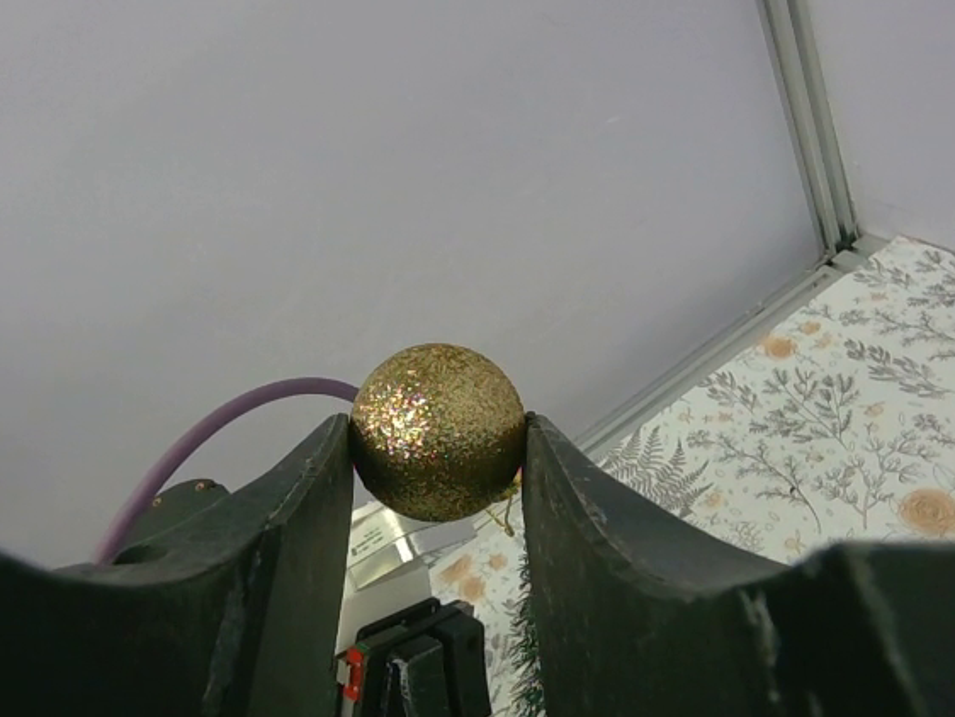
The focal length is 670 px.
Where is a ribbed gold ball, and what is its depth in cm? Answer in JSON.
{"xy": [437, 442], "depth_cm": 12.9}
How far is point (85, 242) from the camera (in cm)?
54.3
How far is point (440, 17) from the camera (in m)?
0.551
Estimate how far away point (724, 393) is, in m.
0.691
